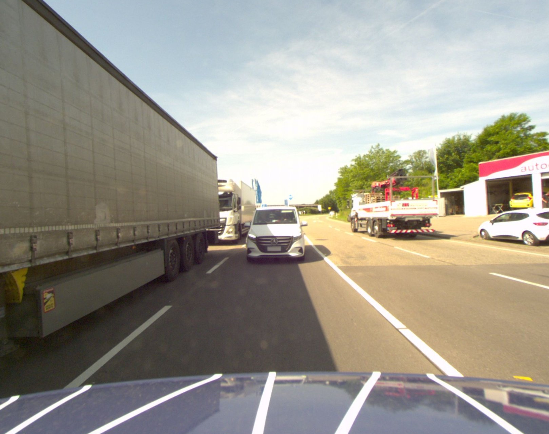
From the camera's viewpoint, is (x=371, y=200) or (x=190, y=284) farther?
(x=371, y=200)

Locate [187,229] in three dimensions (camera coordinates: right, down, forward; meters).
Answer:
(-2.37, 0.34, 8.29)

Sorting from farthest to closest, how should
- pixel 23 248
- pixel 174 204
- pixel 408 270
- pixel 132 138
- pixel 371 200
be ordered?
pixel 371 200 > pixel 408 270 > pixel 174 204 > pixel 132 138 > pixel 23 248

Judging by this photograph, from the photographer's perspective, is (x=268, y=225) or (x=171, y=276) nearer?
(x=171, y=276)

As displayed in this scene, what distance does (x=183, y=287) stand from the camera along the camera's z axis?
7.43 meters

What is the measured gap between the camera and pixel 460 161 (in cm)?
4011

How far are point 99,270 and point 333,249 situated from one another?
33.7 feet

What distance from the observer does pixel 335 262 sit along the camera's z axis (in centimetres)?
1034

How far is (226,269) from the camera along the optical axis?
382 inches

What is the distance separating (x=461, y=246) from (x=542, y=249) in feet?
9.16

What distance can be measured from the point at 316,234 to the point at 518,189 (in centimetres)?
2338

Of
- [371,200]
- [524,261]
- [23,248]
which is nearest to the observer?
[23,248]

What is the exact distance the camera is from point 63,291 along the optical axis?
3.68 metres

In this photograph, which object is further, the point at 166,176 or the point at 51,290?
the point at 166,176

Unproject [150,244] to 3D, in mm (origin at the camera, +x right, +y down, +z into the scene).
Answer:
(-2459, 536, 6073)

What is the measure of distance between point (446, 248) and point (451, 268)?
5050mm

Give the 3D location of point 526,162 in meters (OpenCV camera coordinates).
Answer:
(20.12, -4.34, 24.85)

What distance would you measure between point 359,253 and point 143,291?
8845mm

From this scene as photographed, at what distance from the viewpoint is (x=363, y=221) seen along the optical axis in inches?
901

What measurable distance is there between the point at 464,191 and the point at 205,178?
3259cm

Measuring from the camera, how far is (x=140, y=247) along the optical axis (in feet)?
18.2

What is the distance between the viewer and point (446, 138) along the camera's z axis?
4216 cm

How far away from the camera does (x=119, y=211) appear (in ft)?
16.2
